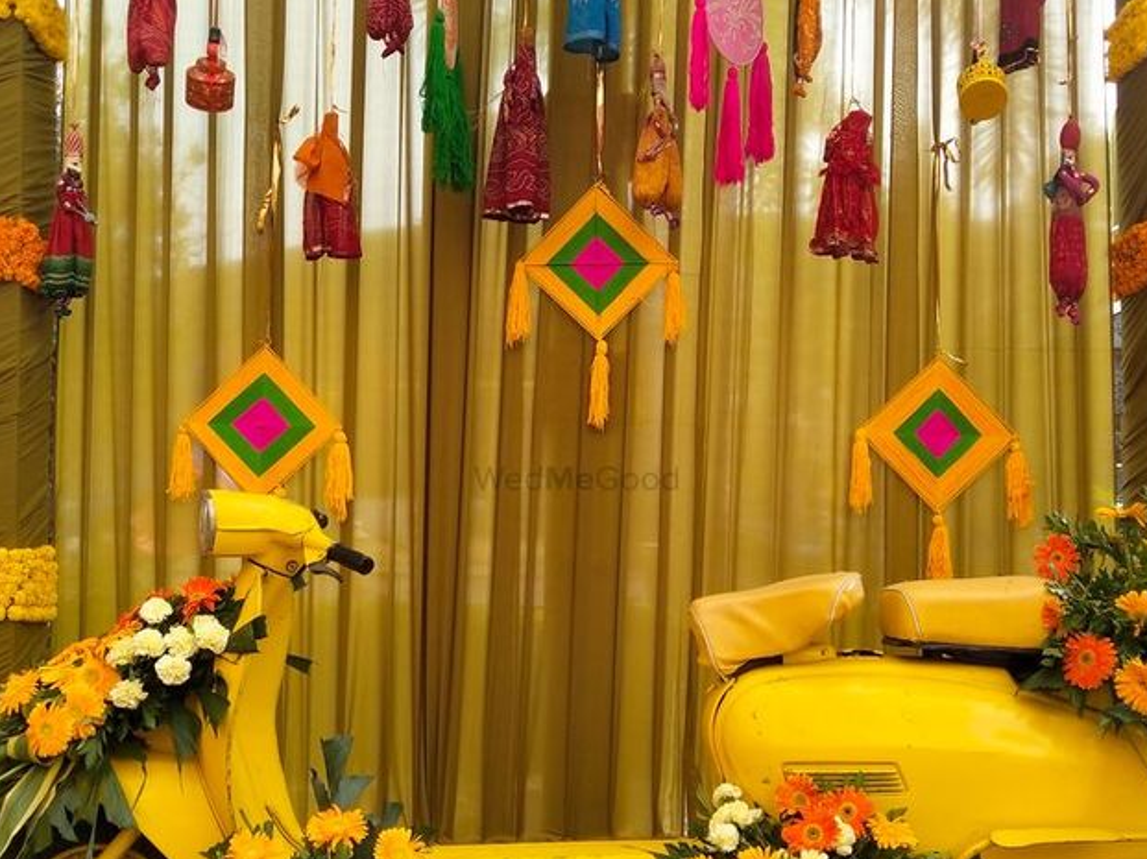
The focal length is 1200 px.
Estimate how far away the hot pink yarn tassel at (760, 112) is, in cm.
281.6
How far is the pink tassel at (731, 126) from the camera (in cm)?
285.5
